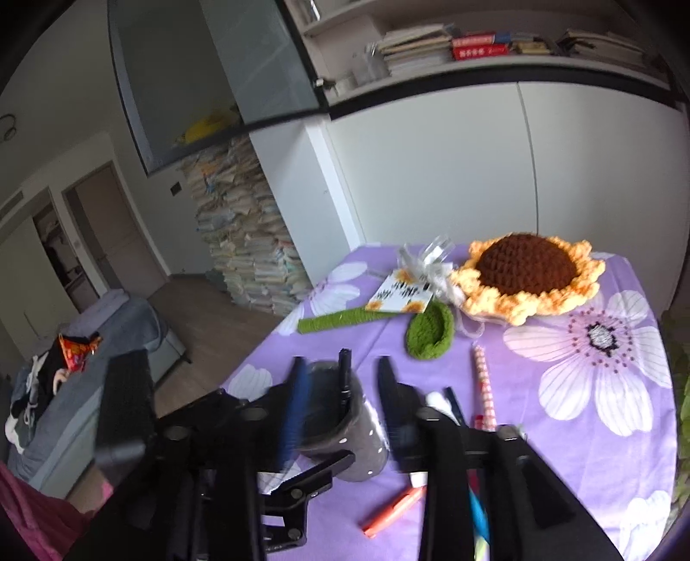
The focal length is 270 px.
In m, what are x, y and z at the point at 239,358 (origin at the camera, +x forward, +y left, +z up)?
(1.279, 0.536, -0.332)

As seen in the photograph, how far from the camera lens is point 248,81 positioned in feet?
1.444

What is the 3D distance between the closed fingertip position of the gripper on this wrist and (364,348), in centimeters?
21.3

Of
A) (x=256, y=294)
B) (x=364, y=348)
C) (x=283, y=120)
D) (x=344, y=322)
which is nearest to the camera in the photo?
(x=364, y=348)

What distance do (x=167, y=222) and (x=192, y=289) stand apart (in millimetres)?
840

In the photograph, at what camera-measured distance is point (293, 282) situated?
1235 mm

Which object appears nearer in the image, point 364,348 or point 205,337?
point 364,348

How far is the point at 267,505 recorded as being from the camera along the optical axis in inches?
4.50

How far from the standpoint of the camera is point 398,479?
0.187 meters

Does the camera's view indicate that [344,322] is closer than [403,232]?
Yes

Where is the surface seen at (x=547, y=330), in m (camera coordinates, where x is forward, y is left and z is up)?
(0.248, -0.245, -0.043)

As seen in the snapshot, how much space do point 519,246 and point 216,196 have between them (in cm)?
132.5

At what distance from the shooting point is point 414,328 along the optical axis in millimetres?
322

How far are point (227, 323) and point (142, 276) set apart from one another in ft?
8.142

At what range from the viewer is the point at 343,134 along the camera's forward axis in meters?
0.640

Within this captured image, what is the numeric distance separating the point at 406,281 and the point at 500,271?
0.142 meters

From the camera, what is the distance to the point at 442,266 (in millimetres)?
311

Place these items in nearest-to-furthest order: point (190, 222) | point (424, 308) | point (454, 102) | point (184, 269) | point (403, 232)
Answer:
1. point (424, 308)
2. point (454, 102)
3. point (403, 232)
4. point (190, 222)
5. point (184, 269)

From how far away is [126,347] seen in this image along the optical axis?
103.4cm

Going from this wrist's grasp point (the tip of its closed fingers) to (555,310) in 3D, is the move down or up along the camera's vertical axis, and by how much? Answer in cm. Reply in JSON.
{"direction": "up", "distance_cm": 2.1}

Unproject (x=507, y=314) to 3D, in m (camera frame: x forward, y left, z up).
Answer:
(0.231, -0.166, -0.020)

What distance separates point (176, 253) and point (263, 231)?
2.288 m

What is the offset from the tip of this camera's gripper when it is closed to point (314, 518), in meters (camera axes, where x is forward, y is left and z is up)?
(0.044, 0.027, -0.162)

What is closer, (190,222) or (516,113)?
(516,113)

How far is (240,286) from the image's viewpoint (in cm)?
159.4

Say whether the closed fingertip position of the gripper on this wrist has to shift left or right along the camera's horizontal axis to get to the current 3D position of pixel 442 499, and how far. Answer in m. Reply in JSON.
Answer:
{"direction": "right", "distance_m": 0.021}

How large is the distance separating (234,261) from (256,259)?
0.243 m
